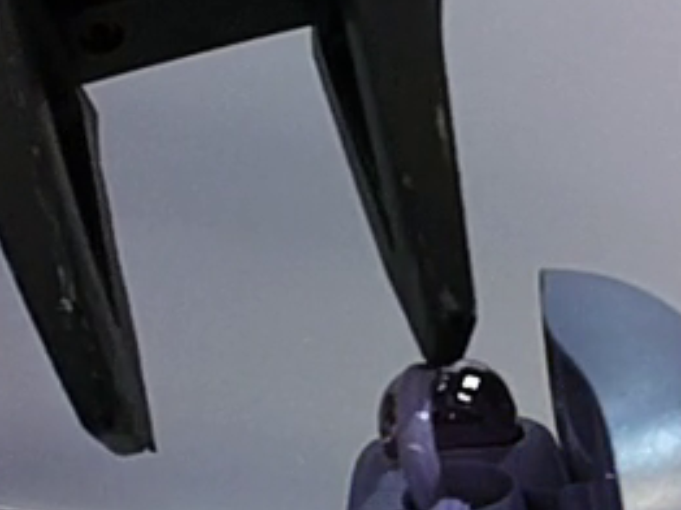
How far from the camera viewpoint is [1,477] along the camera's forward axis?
2.298 feet

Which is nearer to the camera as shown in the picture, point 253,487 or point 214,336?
point 214,336

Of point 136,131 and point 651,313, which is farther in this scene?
point 136,131

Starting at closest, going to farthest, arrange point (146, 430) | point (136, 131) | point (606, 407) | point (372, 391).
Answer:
point (606, 407) < point (146, 430) < point (136, 131) < point (372, 391)

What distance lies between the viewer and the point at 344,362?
705 mm

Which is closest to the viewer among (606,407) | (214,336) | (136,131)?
(606,407)

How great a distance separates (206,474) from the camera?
72.6 centimetres

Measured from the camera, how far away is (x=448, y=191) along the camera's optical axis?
9.3cm

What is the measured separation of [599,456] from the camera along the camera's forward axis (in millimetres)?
78

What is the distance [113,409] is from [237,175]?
0.55m

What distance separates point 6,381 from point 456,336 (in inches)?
25.21

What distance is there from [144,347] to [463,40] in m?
0.33

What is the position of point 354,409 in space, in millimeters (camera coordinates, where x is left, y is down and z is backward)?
(-11, 127, -725)

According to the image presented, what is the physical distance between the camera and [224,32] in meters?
0.15

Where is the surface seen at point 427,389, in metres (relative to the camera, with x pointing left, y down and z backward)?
(-0.010, 0.016, -0.105)

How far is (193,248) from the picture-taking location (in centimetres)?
64.4

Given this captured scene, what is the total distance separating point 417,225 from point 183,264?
1.868ft

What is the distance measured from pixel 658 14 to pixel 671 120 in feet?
0.30

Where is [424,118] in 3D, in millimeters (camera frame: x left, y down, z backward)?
(-9, -14, -93)

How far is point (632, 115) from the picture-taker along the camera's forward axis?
2.190 ft

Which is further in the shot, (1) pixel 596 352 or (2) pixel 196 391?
(2) pixel 196 391

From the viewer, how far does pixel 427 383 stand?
10.5 centimetres

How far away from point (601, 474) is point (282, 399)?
2.107ft
